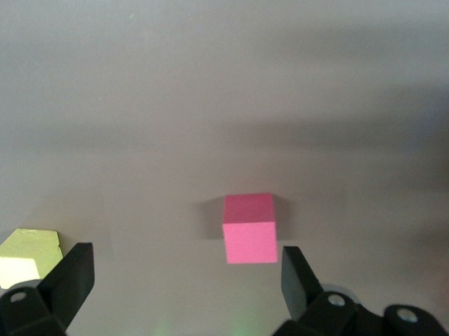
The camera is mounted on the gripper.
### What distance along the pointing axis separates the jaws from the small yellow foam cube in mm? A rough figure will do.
254

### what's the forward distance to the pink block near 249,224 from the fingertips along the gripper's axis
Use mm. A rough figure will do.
197

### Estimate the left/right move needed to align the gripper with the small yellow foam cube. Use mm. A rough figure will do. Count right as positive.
-230

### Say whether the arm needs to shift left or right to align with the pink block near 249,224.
right

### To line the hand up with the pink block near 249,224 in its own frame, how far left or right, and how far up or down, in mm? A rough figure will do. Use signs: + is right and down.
56, 49

